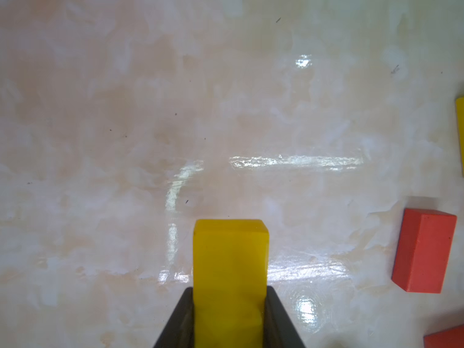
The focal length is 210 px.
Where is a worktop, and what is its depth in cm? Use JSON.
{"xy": [294, 160], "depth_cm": 15.8}
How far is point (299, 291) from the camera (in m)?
0.17
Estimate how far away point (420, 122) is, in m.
0.16
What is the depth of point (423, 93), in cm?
15.6
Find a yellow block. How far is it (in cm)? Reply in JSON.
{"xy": [229, 255], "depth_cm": 8.1}
